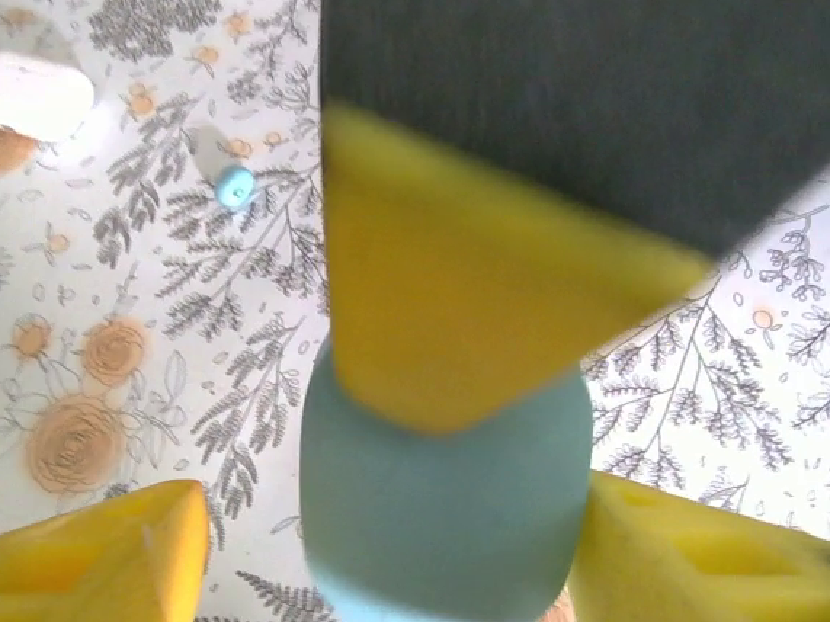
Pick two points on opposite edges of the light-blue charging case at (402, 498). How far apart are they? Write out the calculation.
Physical size ≈ 4.0 cm
Edge pixels: (301, 487), (581, 518)
Apparent size = √((581 - 301)² + (518 - 487)²) = 282 px
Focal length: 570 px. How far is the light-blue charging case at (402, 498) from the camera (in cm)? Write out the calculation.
Depth = focal length × physical size / apparent size = 570 × 4.0 / 282 = 8.1 cm
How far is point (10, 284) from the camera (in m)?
0.26
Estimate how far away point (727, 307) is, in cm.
26.5
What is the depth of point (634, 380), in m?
0.25
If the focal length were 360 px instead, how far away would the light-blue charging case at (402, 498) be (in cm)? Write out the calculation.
Depth = focal length × physical size / apparent size = 360 × 4.0 / 282 = 5.1 cm
